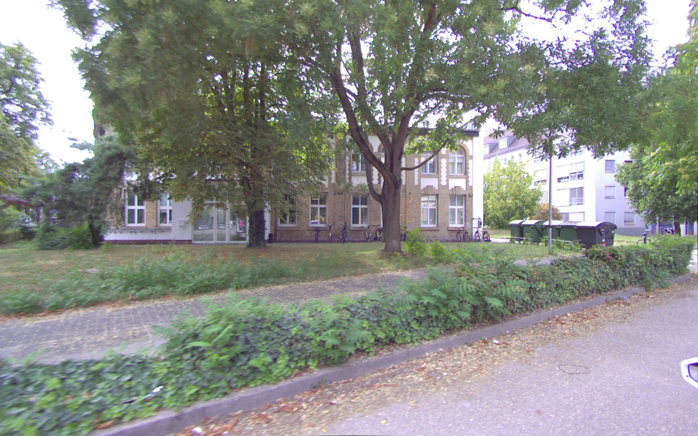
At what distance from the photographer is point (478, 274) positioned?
4785mm

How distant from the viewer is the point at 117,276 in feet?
23.1

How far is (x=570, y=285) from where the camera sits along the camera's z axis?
6.07 m

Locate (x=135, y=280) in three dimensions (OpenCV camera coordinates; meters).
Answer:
(-4.13, 1.10, 6.85)

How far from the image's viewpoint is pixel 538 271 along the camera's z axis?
5619 mm

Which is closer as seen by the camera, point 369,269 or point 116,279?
point 116,279

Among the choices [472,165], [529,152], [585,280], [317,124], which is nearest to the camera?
[317,124]

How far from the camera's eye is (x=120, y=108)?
6117 mm

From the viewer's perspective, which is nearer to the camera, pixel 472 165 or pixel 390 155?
pixel 390 155

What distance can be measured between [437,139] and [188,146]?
23.2 feet

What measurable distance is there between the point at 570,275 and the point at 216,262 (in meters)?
7.54

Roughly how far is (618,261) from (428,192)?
1905cm

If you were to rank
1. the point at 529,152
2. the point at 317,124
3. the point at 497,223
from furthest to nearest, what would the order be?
the point at 497,223 > the point at 529,152 > the point at 317,124

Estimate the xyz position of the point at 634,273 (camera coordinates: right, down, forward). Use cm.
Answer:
(620, 112, 784)

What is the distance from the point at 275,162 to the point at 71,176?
12048 mm

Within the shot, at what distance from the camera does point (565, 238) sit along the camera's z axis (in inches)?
657

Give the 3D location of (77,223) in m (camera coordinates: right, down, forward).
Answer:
(-12.35, 0.13, 16.13)

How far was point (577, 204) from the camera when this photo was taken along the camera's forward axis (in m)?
46.0

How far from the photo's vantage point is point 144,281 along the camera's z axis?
22.5 ft

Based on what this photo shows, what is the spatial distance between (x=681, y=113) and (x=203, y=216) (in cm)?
2317

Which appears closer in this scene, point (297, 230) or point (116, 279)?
point (116, 279)

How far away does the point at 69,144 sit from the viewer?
56.6 feet

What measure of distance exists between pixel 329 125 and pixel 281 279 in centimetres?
368
